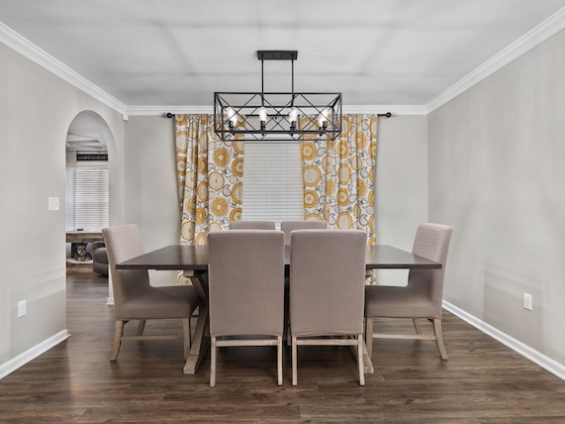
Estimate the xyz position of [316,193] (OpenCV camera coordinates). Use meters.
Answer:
(0.41, -0.22, 4.42)

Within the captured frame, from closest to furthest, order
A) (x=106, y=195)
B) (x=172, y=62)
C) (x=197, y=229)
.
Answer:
(x=172, y=62) < (x=197, y=229) < (x=106, y=195)

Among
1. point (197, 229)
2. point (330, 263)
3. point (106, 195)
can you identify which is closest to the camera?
point (330, 263)

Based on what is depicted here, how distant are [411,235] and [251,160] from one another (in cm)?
218

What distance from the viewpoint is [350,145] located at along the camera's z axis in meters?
4.40

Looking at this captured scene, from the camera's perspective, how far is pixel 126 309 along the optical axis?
2518 millimetres

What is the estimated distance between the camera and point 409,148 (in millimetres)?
4465

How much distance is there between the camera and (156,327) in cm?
339

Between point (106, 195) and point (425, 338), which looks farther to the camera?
point (106, 195)

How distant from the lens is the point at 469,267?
3.56 meters

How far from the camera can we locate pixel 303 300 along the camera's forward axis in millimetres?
2217

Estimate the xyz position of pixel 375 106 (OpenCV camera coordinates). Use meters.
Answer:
(1.13, -1.28, 4.39)

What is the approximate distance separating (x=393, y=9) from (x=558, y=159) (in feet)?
4.87

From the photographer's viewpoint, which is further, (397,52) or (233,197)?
(233,197)

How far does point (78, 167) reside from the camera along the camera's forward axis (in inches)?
278

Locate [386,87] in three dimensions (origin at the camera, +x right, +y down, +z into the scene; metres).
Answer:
(1.07, -1.28, 3.73)

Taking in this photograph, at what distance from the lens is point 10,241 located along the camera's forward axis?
2498 millimetres

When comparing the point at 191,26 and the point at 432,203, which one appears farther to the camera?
the point at 432,203

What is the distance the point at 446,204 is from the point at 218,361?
291cm

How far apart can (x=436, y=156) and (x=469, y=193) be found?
83 centimetres

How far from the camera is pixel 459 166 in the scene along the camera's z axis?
372cm

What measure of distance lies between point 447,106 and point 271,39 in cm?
230

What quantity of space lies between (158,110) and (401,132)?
298 centimetres
